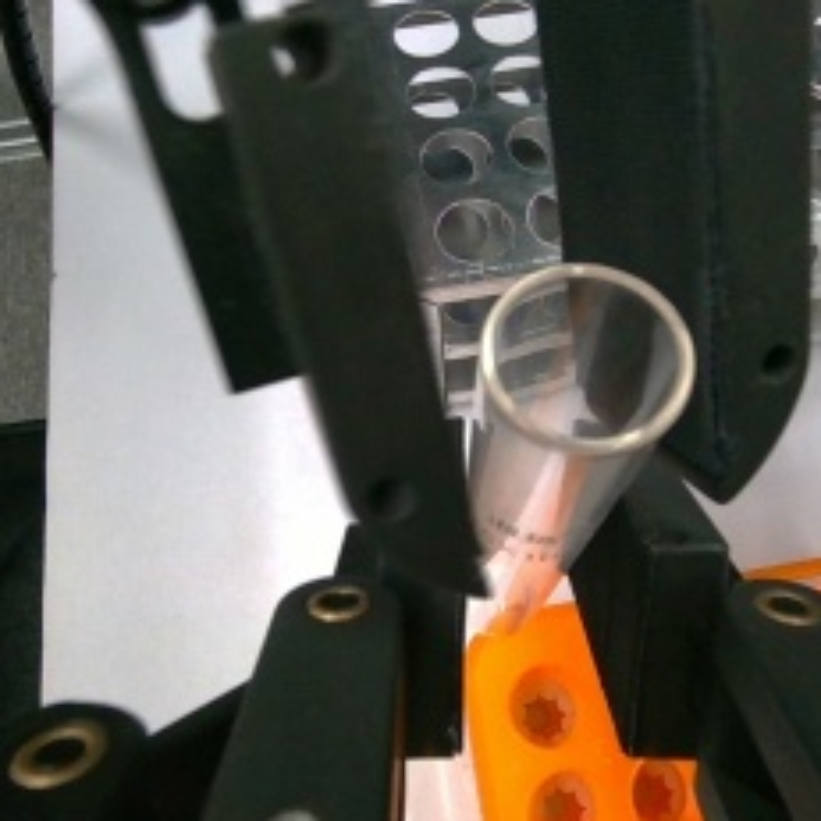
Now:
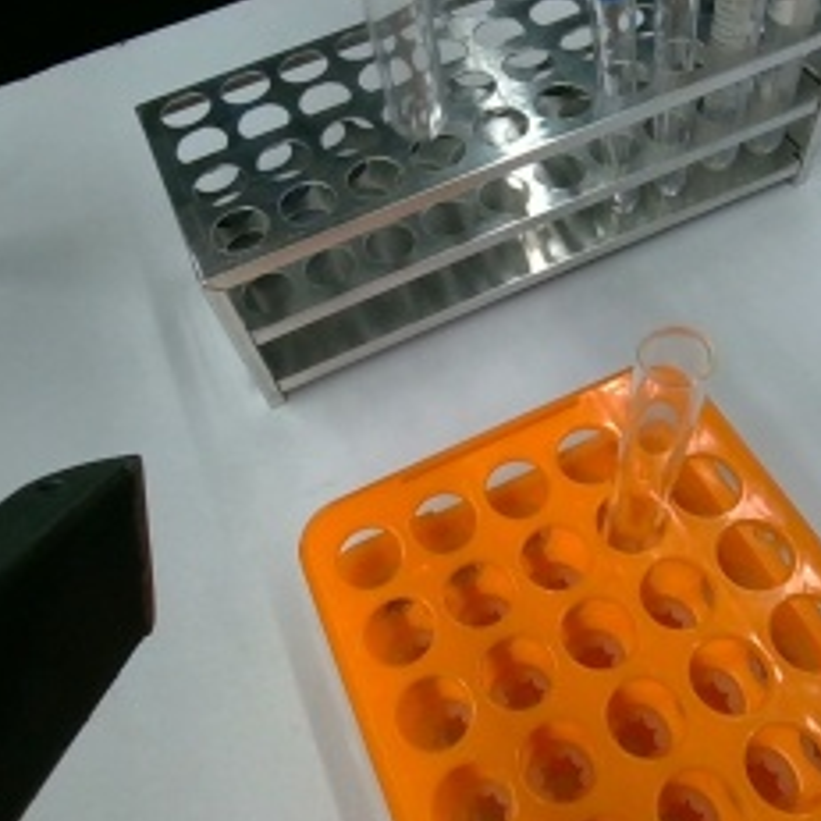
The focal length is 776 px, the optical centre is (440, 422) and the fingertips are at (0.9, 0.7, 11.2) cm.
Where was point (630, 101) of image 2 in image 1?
out of view
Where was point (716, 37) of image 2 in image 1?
out of view
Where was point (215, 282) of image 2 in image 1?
[430, 296]
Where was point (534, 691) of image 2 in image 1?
out of view
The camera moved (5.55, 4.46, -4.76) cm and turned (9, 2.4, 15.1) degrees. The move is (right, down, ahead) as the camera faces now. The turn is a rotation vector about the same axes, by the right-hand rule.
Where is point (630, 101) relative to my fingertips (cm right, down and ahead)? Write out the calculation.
Match in image 1: out of view, so can't triangulate
Depth by eye ≈ 25.9 cm
Right of the camera = (x - centre x) × depth / focal length = (630 - 440) × 25.9 / 776 = 6.3 cm
Down from the camera = (y - centre y) × depth / focal length = (101 - 422) × 25.9 / 776 = -10.7 cm
Offset = (right, down, depth) - fingertips = (6.3, -10.7, 25.9) - (0.9, 0.7, 11.2) = (5.4, -11.4, 14.7) cm
Would the fingertips close on that exact spot? no
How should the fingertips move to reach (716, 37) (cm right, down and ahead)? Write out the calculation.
Match in image 1: out of view, so can't triangulate
Depth by eye ≈ 26.9 cm
Right of the camera ≈ 9.7 cm
Down from the camera ≈ -13.5 cm
Offset = (right, down, depth) - fingertips = (9.7, -13.5, 26.9) - (0.9, 0.7, 11.2) = (8.8, -14.2, 15.7) cm
Would the fingertips close on that exact spot? no
